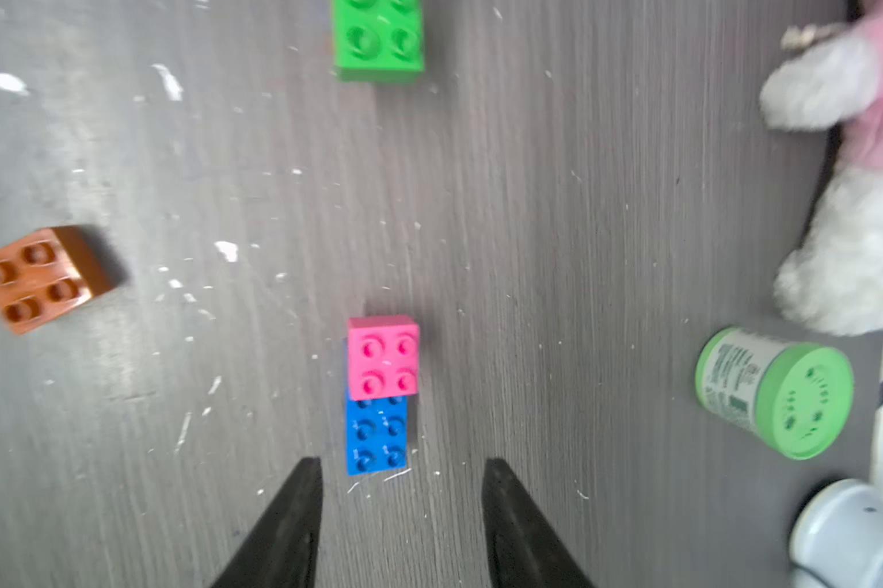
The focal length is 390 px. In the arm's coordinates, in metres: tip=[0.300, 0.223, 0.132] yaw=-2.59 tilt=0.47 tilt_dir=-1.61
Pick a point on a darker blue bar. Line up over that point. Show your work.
Darker blue bar: at (375, 432)
Spot straight below the gripper: (369, 360)
Gap right in the image ≈ 0.005 m
Gap up in the image ≈ -0.040 m
Image right, in the arm's axes = (cos(yaw), sin(yaw)) = (cos(-2.59), sin(-2.59)) = (-0.852, -0.524)
Image up, in the arm's axes = (-sin(yaw), cos(yaw)) = (0.524, -0.852)
Move = gap right × image right + gap up × image up = 0.005 × (-0.852, -0.524) + (-0.040) × (0.524, -0.852) = (-0.025, 0.031) m
Goal = tip + move = (0.300, 0.223) + (-0.025, 0.031) = (0.275, 0.254) m
Length of the move = √((-0.025)² + 0.031²) = 0.040 m
Lined up before the move (within 0.02 m)? 0.040 ≥ 0.02, so no
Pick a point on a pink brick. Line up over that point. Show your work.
Pink brick: at (384, 358)
Spot straight below the gripper: (369, 360)
Gap right in the image ≈ 0.007 m
Gap up in the image ≈ 0.000 m
Image right, in the arm's axes = (cos(yaw), sin(yaw)) = (cos(-2.59), sin(-2.59)) = (-0.852, -0.524)
Image up, in the arm's axes = (-sin(yaw), cos(yaw)) = (0.524, -0.852)
Move = gap right × image right + gap up × image up = 0.007 × (-0.852, -0.524) + 0.000 × (0.524, -0.852) = (-0.006, -0.004) m
Goal = tip + move = (0.300, 0.223) + (-0.006, -0.004) = (0.294, 0.219) m
Length of the move = √((-0.006)² + (-0.004)²) = 0.007 m
Lined up before the move (within 0.02 m)? 0.007 < 0.02, so yes
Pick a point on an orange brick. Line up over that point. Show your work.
Orange brick: at (38, 278)
Spot straight below the gripper: (369, 360)
Gap right in the image ≈ -0.131 m
Gap up in the image ≈ 0.036 m
Image right, in the arm's axes = (cos(yaw), sin(yaw)) = (cos(-2.59), sin(-2.59)) = (-0.852, -0.524)
Image up, in the arm's axes = (-sin(yaw), cos(yaw)) = (0.524, -0.852)
Move = gap right × image right + gap up × image up = -0.131 × (-0.852, -0.524) + 0.036 × (0.524, -0.852) = (0.130, 0.038) m
Goal = tip + move = (0.300, 0.223) + (0.130, 0.038) = (0.430, 0.261) m
Length of the move = √(0.130² + 0.038²) = 0.135 m
Lined up before the move (within 0.02 m)? 0.135 ≥ 0.02, so no
